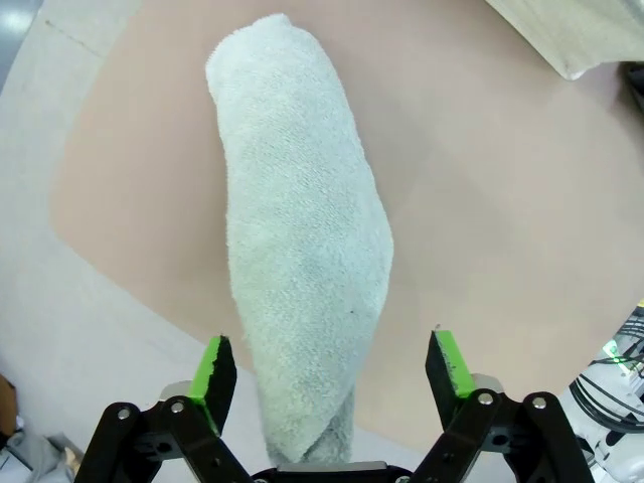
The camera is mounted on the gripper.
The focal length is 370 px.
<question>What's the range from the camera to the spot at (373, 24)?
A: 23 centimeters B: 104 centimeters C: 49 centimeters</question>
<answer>A: 23 centimeters</answer>
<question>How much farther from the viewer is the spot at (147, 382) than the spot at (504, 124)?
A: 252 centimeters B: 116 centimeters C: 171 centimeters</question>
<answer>B: 116 centimeters</answer>
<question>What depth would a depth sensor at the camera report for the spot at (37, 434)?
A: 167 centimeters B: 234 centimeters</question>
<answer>A: 167 centimeters</answer>
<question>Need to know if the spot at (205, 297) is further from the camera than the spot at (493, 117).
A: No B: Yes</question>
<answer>B: Yes</answer>
